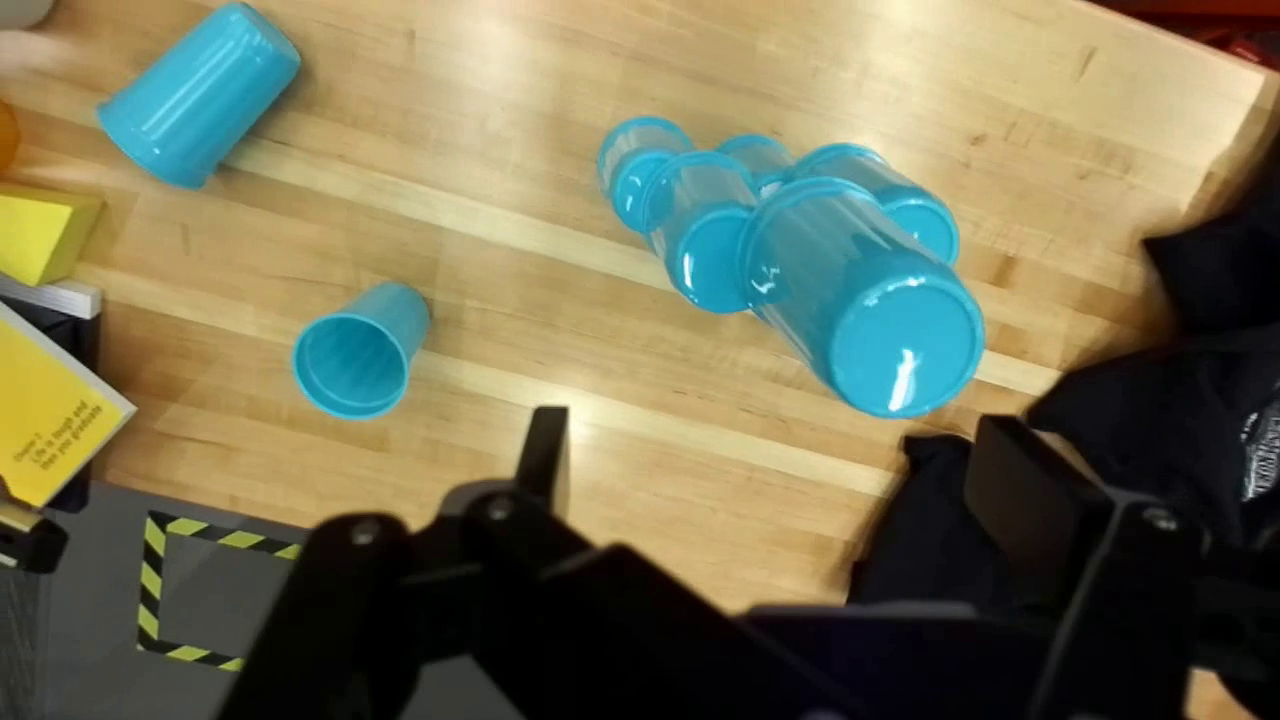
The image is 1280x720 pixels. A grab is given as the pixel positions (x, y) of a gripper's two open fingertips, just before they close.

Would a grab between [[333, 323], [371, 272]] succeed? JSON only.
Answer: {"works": false, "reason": "blocked"}

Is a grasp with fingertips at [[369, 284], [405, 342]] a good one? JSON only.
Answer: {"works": false, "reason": "finger_hits_object"}

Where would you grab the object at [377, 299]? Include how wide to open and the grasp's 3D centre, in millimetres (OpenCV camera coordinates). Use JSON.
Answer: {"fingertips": [[374, 348], [429, 300]], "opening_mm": 54, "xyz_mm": [-164, -24, 504]}

